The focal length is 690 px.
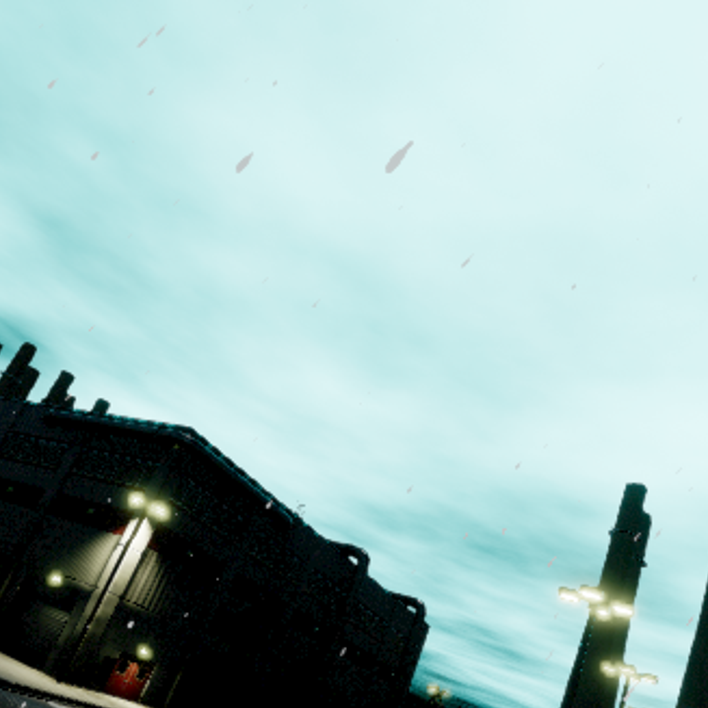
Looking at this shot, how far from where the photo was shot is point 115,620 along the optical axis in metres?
35.6

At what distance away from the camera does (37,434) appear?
4596 centimetres

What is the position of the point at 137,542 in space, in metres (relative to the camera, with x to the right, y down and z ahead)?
(-11.74, 10.57, 36.52)

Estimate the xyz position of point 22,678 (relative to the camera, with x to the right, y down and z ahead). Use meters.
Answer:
(-14.44, 14.35, 28.40)

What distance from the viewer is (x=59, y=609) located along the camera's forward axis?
3636cm

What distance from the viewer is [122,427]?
40444 mm

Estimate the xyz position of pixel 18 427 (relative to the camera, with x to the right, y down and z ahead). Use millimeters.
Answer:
(-22816, 5595, 47350)

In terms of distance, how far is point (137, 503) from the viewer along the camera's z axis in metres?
37.0

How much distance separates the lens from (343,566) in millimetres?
53986

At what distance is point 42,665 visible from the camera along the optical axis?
3449 centimetres

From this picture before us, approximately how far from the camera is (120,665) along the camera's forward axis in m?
36.0

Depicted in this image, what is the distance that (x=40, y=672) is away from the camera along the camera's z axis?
3360cm
